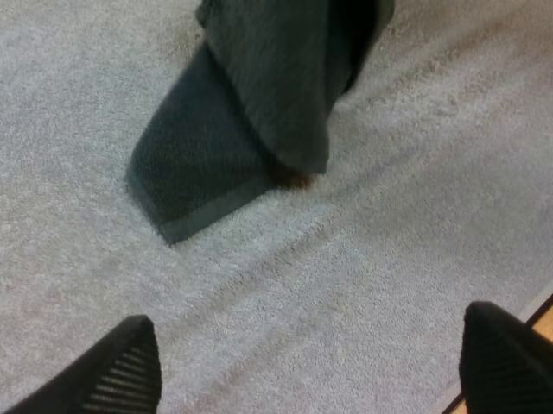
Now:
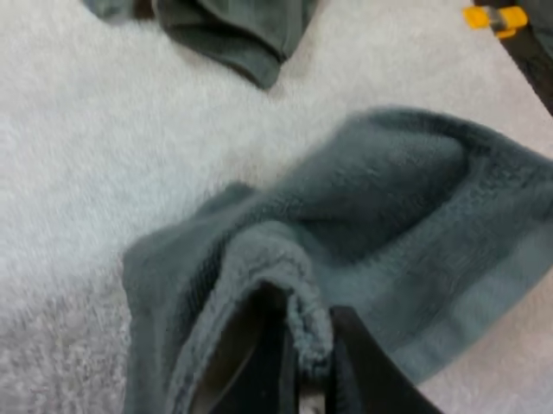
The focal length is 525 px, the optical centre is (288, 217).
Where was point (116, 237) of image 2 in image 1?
[128, 95]
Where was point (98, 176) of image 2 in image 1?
[108, 51]
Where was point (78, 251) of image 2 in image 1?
[99, 108]
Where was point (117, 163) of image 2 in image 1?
[123, 40]
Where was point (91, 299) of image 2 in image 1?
[114, 143]
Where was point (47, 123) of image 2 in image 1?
[63, 18]
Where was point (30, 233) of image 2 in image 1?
[60, 99]
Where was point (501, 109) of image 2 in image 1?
out of view
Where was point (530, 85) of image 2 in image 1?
out of view
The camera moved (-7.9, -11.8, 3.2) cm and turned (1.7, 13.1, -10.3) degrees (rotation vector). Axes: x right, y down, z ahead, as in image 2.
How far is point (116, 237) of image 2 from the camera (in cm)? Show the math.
In image 1: (128, 95)
Lens distortion: small
Without the rotation = (128, 95) rotated by (-1.7, -13.1, 10.3) degrees = (13, 60)
Shift in y = 60 - 237 = -177 px
Pixels from centre = 60 - 217 = -157 px
Depth = (focal length * move down - pixels from centre * move ahead) / shift = (525 * (-11.8) - (-157) * 3.2) / (-177) = (-6195 - (-502.4)) / (-177) = -5692.6 / (-177) = 32.2 cm
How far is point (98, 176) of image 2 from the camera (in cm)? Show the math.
In image 1: (108, 51)
Lens distortion: small
Without the rotation = (108, 51) rotated by (-1.7, -13.1, 10.3) degrees = (0, 8)
Shift in y = 8 - 176 = -168 px
Pixels from centre = 8 - 217 = -209 px
Depth = (focal length * move down - pixels from centre * move ahead) / shift = (525 * (-11.8) - (-209) * 3.2) / (-168) = (-6195 - (-668.8)) / (-168) = -5526.2 / (-168) = 32.9 cm
